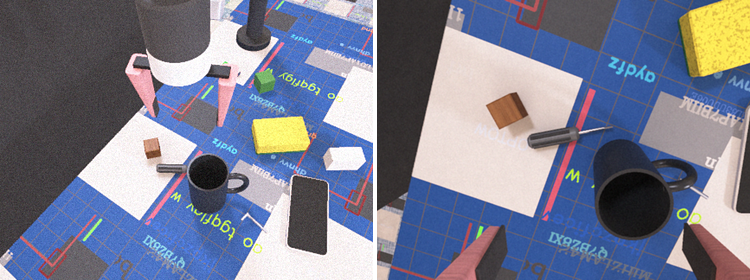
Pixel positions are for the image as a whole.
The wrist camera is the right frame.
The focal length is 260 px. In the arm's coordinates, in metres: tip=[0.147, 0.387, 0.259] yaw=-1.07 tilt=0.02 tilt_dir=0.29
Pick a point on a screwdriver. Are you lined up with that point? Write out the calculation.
Screwdriver: at (557, 136)
Going straight down, the gripper lands at: (591, 140)
Gap right in the image ≈ -0.039 m
Gap up in the image ≈ 0.010 m
Image right, in the arm's axes = (cos(yaw), sin(yaw)) = (cos(-1.07), sin(-1.07)) = (0.480, -0.877)
Image up, in the arm's axes = (-sin(yaw), cos(yaw)) = (0.877, 0.480)
Move = gap right × image right + gap up × image up = -0.039 × (0.480, -0.877) + 0.010 × (0.877, 0.480) = (-0.010, 0.039) m
Target = tip + move = (0.147, 0.387) + (-0.010, 0.039) = (0.137, 0.426) m
Distance to move = √((-0.010)² + 0.039²) = 0.040 m
Lined up (within 0.02 m)? 0.040 ≥ 0.02, so no
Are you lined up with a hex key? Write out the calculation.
Hex key: at (697, 191)
Going straight down, the gripper lands at: (591, 140)
Gap right in the image ≈ 0.135 m
Gap up in the image ≈ -0.068 m
Image right, in the arm's axes = (cos(yaw), sin(yaw)) = (cos(-1.07), sin(-1.07)) = (0.480, -0.877)
Image up, in the arm's axes = (-sin(yaw), cos(yaw)) = (0.877, 0.480)
Move = gap right × image right + gap up × image up = 0.135 × (0.480, -0.877) + (-0.068) × (0.877, 0.480) = (0.005, -0.151) m
Target = tip + move = (0.147, 0.387) + (0.005, -0.151) = (0.152, 0.236) m
Distance to move = √(0.005² + (-0.151)²) = 0.151 m
Lined up (within 0.02 m)? 0.151 ≥ 0.02, so no
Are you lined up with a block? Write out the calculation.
Block: at (507, 110)
Going straight down, the gripper lands at: (591, 140)
Gap right in the image ≈ -0.092 m
Gap up in the image ≈ 0.045 m
Image right, in the arm's axes = (cos(yaw), sin(yaw)) = (cos(-1.07), sin(-1.07)) = (0.480, -0.877)
Image up, in the arm's axes = (-sin(yaw), cos(yaw)) = (0.877, 0.480)
Move = gap right × image right + gap up × image up = -0.092 × (0.480, -0.877) + 0.045 × (0.877, 0.480) = (-0.005, 0.102) m
Target = tip + move = (0.147, 0.387) + (-0.005, 0.102) = (0.142, 0.489) m
Distance to move = √((-0.005)² + 0.102²) = 0.102 m
Lined up (within 0.02 m)? 0.102 ≥ 0.02, so no
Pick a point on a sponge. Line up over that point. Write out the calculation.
Sponge: at (737, 34)
Going straight down, the gripper lands at: (591, 140)
Gap right in the image ≈ 0.146 m
Gap up in the image ≈ 0.115 m
Image right, in the arm's axes = (cos(yaw), sin(yaw)) = (cos(-1.07), sin(-1.07)) = (0.480, -0.877)
Image up, in the arm's axes = (-sin(yaw), cos(yaw)) = (0.877, 0.480)
Move = gap right × image right + gap up × image up = 0.146 × (0.480, -0.877) + 0.115 × (0.877, 0.480) = (0.171, -0.073) m
Target = tip + move = (0.147, 0.387) + (0.171, -0.073) = (0.318, 0.314) m
Distance to move = √(0.171² + (-0.073)²) = 0.186 m
Already lined up (within 0.02 m)? 0.186 ≥ 0.02, so no
